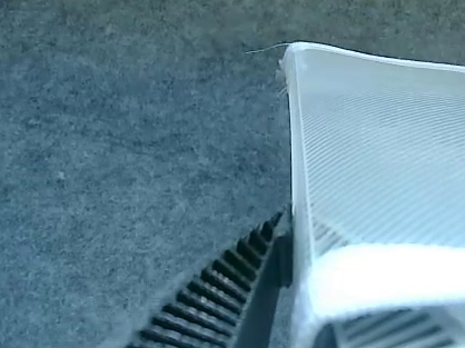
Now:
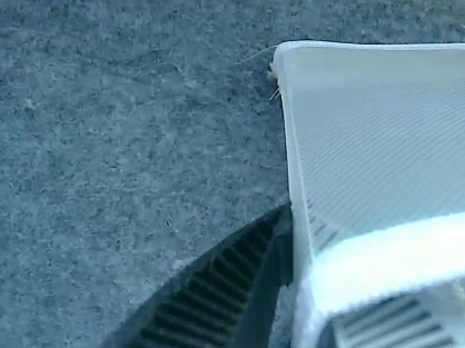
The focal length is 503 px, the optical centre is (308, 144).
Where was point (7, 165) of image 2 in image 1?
[32, 228]
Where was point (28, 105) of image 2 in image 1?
[60, 176]
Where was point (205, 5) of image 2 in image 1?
[219, 99]
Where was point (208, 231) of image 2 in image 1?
hidden
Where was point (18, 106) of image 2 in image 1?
[50, 177]
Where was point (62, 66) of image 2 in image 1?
[94, 145]
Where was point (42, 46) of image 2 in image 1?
[79, 129]
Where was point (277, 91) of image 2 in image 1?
[277, 168]
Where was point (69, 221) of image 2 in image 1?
[83, 280]
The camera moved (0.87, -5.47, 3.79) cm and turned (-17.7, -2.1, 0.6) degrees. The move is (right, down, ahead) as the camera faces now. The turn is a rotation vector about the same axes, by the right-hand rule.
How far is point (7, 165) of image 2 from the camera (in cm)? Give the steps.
Same point in image 1: (32, 228)
Lens distortion: small
Corrected for the turn = (32, 228) rotated by (17.7, 2.1, -0.6) degrees = (57, 74)
Shift in y = 74 - 165 = -91 px
Pixels from centre = 74 - 144 = -70 px
Depth = (focal length * move down - pixels from centre * move ahead) / shift = (503 * (-5.47) - (-70) * 3.79) / (-91) = (-2751.41 - (-265.3)) / (-91) = -2486.11 / (-91) = 27.3 cm
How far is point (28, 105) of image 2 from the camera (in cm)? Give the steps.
Same point in image 1: (60, 176)
Lens distortion: small
Corrected for the turn = (60, 176) rotated by (17.7, 2.1, -0.6) degrees = (76, 21)
Shift in y = 21 - 105 = -84 px
Pixels from centre = 21 - 144 = -123 px
Depth = (focal length * move down - pixels from centre * move ahead) / shift = (503 * (-5.47) - (-123) * 3.79) / (-84) = (-2751.41 - (-466.17)) / (-84) = -2285.24 / (-84) = 27.2 cm
